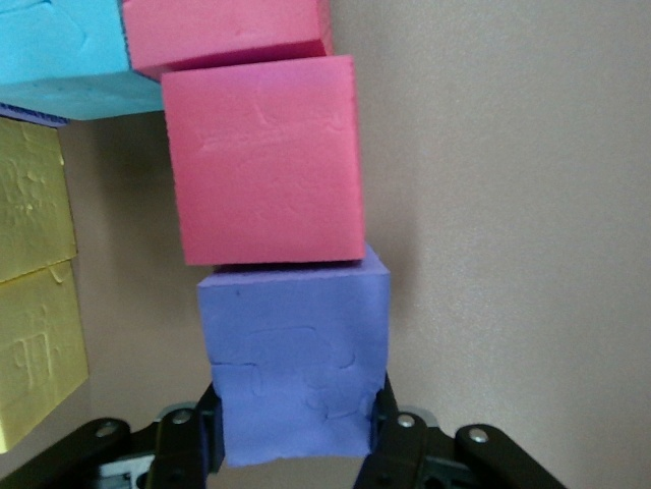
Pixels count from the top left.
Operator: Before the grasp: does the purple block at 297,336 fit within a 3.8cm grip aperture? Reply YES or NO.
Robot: NO.
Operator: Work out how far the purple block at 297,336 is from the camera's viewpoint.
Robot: 12.4cm.
